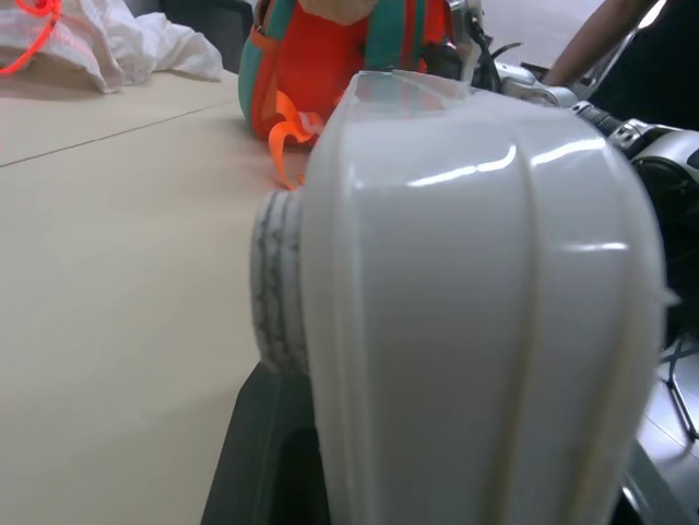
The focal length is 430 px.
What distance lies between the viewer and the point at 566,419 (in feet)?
0.18

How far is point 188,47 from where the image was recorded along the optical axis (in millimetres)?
520

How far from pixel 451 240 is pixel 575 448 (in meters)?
0.03

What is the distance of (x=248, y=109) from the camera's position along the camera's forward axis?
0.41 metres

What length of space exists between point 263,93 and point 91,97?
178 mm

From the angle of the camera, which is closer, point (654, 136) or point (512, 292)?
point (512, 292)

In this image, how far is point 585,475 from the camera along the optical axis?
0.186 feet

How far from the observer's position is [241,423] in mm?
61

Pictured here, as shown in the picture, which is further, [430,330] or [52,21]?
[52,21]

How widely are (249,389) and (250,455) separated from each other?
0.036 ft

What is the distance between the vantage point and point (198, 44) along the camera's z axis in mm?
536

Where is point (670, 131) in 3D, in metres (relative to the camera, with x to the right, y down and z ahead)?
(0.195, -0.081, 0.259)

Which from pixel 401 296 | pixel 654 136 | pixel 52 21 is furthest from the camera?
pixel 52 21

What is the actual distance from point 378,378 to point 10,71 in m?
0.50

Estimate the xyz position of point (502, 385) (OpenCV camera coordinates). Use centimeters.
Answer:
(1.9, 1.5, 5.3)

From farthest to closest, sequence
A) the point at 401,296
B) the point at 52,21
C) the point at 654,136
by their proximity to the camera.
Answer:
the point at 52,21 > the point at 654,136 > the point at 401,296

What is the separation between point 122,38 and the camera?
0.42 metres

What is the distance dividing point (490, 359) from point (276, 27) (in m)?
0.36

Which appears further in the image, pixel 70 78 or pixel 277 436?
pixel 70 78

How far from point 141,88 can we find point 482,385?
54.2 cm

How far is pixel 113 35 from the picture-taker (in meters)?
0.41

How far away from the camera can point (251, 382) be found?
0.222 feet

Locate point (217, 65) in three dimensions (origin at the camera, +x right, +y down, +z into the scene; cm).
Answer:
(-18.5, -28.1, 60.1)
